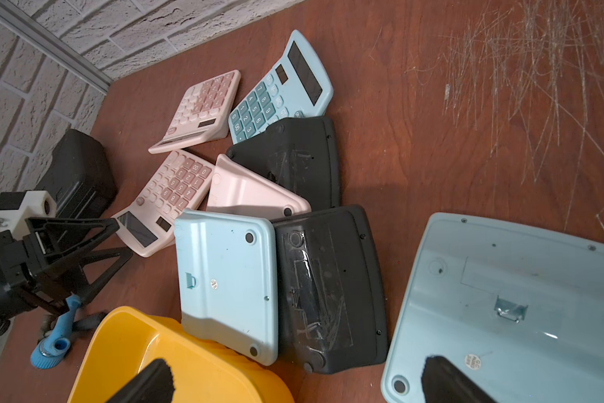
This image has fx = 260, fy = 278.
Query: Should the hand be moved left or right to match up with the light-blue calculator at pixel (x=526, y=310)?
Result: right
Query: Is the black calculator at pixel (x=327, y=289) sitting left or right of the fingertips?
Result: right
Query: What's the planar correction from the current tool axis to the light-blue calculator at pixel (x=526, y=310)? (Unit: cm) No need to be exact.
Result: 14cm to the right; 3cm down
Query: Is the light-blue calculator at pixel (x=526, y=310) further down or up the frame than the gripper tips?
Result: up
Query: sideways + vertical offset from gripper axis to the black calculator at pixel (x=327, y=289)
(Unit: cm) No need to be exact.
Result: 2cm to the right; 4cm down
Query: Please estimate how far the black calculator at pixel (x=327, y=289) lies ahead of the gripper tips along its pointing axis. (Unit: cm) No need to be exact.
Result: 9cm
